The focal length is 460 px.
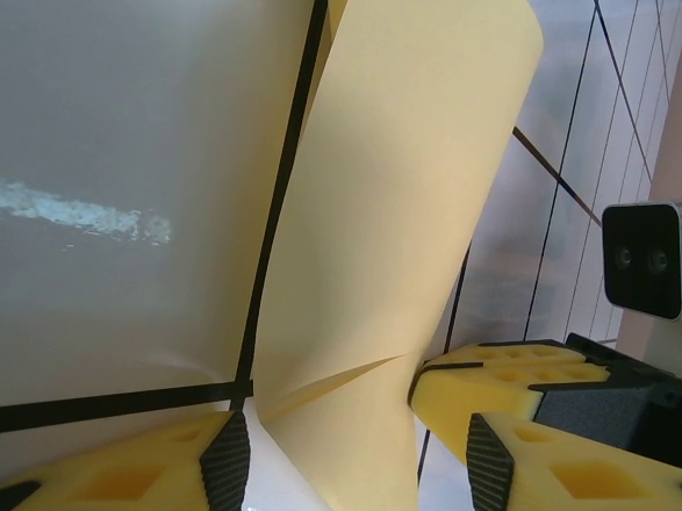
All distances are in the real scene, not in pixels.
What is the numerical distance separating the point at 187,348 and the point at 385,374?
0.218 feet

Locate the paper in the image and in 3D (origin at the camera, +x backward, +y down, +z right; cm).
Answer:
[388,216], at (-11.7, -1.0, 1.2)

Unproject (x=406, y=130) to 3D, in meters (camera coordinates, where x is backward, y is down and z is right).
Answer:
(-0.113, -0.031, 0.016)

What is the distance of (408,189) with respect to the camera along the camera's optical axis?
0.12m

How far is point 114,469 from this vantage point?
7.0 centimetres

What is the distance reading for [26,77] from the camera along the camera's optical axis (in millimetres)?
62

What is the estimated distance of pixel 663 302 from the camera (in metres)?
0.16

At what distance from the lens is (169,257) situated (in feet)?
0.27

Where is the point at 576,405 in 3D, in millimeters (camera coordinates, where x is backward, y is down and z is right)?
(-134, 45, 71)

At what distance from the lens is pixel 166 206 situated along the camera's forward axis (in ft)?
0.26

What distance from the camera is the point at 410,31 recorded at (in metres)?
0.10

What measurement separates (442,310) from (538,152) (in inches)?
4.43

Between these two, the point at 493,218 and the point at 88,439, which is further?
the point at 493,218

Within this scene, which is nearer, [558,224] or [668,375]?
[668,375]

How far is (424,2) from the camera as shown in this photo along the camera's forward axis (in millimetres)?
103

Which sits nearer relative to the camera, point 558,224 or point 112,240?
point 112,240

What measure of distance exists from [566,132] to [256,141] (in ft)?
0.71
